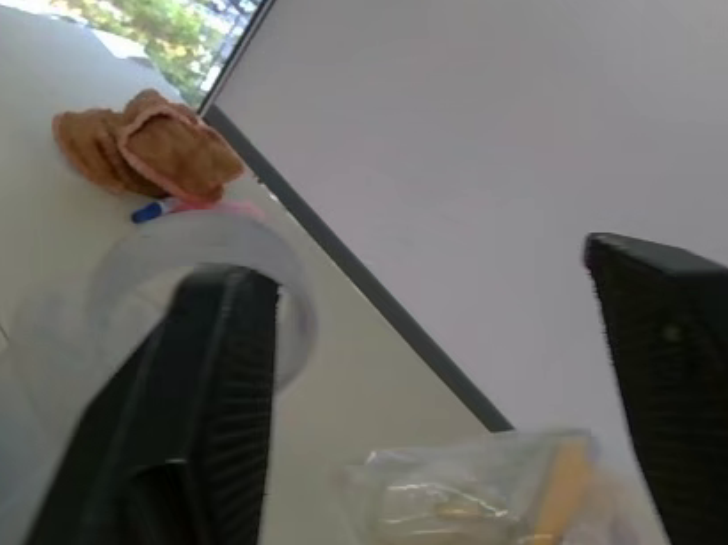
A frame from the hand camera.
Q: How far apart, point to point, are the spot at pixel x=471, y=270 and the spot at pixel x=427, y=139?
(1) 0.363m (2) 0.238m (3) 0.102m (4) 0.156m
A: 4
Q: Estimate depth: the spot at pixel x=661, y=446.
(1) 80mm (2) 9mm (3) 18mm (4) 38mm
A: 1
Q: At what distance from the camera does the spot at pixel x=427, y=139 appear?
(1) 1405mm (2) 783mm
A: 2
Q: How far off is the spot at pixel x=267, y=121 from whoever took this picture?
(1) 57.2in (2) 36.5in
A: 2
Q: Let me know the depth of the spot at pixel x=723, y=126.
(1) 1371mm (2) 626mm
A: 2
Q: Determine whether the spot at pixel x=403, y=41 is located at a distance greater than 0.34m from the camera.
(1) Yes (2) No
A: 1
